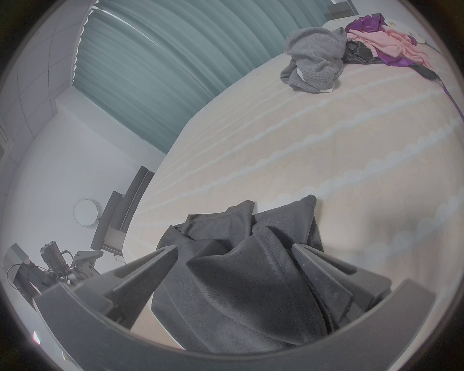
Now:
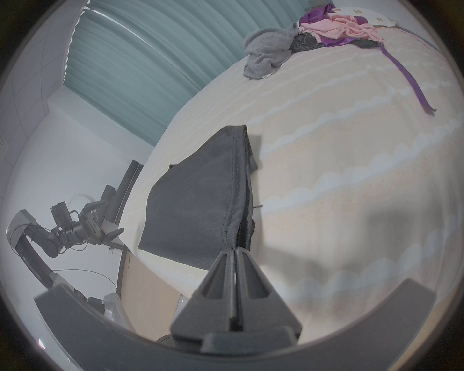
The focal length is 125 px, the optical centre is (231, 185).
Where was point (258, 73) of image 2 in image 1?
[315, 85]
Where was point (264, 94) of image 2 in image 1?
[341, 123]
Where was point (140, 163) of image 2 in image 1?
[149, 170]
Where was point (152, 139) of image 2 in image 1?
[162, 145]
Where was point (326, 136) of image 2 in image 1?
out of view
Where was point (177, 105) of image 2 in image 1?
[189, 112]
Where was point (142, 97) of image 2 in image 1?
[153, 102]
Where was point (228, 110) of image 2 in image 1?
[279, 137]
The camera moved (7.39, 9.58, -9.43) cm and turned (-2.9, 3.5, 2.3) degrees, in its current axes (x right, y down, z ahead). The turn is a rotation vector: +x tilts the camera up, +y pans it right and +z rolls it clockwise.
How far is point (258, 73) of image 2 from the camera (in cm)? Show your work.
Same point in image 1: (315, 85)
Lens distortion: too large to triangulate
Depth ≈ 26.3 cm
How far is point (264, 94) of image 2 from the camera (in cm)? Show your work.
Same point in image 1: (341, 123)
Lens distortion: too large to triangulate
Depth ≈ 22.8 cm
